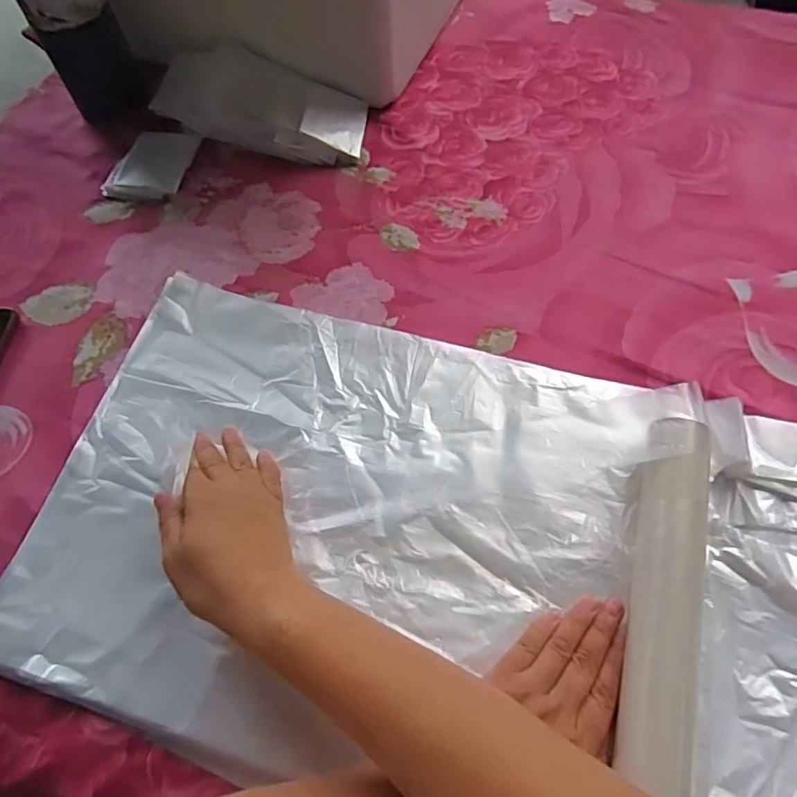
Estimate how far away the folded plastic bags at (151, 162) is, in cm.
55.8
